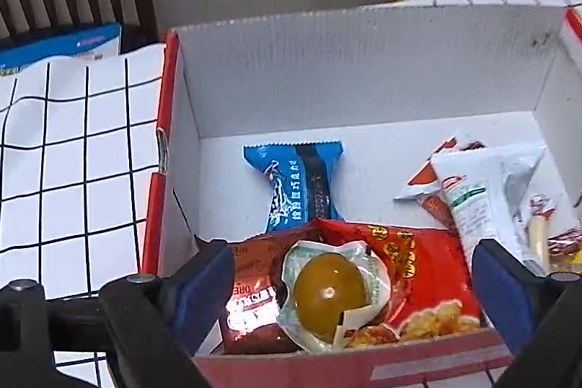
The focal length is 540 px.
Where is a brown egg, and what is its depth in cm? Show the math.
Pixel: (329, 286)
Opposite edges: (300, 320), (355, 265)
Size in pixels = √((355 - 300)² + (320 - 265)²) = 78 px
True size ≈ 3.9 cm
Distance = focal length × true size / size in pixels = 540 × 3.9 / 78 = 27.0 cm
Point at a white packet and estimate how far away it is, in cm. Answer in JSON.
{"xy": [486, 182], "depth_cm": 30.3}
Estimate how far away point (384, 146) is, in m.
0.402
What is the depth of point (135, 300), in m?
0.087
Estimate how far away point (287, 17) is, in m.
0.335
